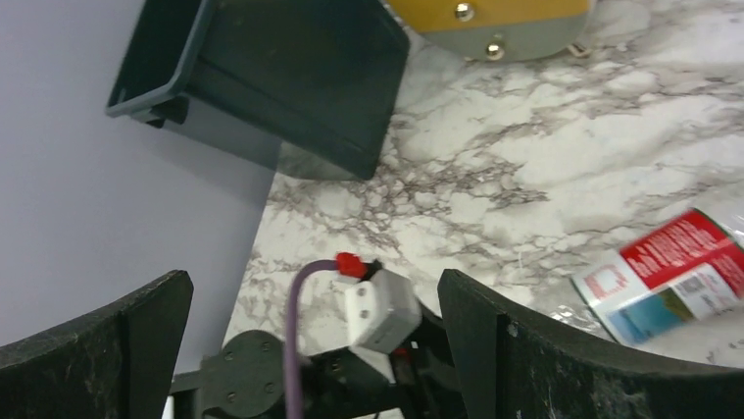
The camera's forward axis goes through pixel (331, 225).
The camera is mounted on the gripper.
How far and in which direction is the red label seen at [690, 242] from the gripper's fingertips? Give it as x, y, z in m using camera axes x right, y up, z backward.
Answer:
[0.235, 0.007, -0.117]
